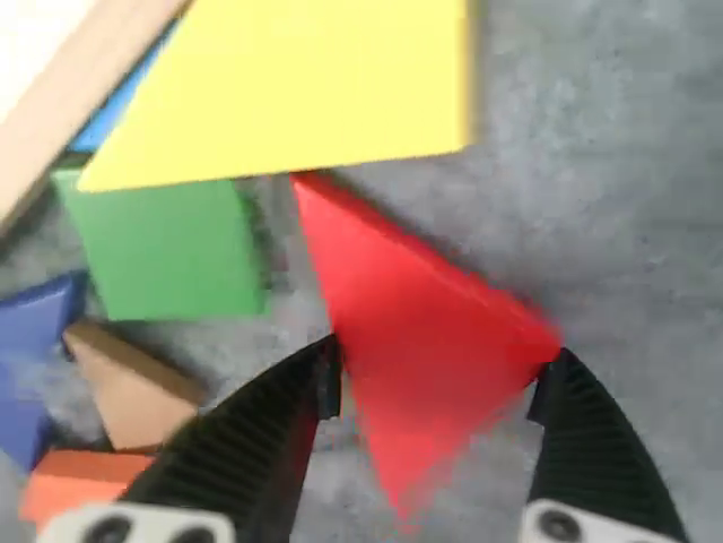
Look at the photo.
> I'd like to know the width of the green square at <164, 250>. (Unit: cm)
4
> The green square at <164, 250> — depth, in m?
0.11
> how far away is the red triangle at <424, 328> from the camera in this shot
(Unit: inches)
4
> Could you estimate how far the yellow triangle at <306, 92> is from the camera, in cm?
9
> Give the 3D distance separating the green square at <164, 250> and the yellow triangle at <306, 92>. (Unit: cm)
5
